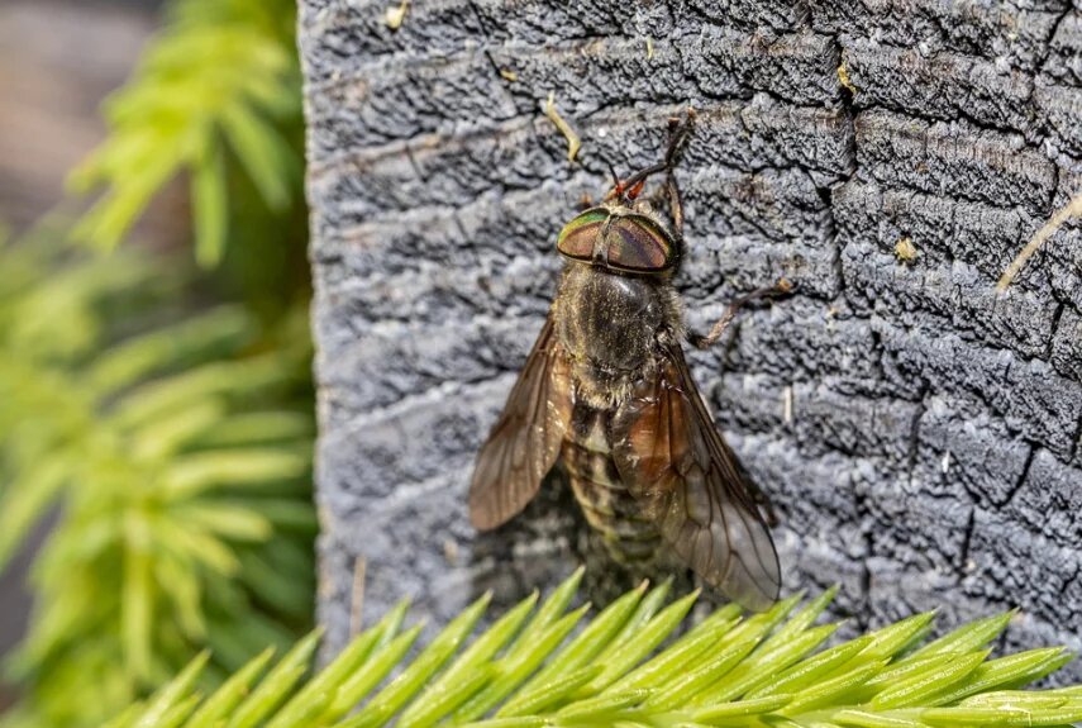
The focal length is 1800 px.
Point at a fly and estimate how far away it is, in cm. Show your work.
Position in the image: (629, 407)
Endpoints: (591, 209), (728, 596)
Size in the image = √((728 − 591)² + (596 − 209)²) = 411 px
Physical size ≈ 2.1 cm
Distance = focal length × physical size ÷ size in the image = 1800 × 2.1 ÷ 411 = 9.2 cm
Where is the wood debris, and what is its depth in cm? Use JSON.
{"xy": [562, 127], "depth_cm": 8.2}
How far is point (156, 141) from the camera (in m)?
0.114
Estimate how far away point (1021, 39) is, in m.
0.072
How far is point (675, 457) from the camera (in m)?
0.092
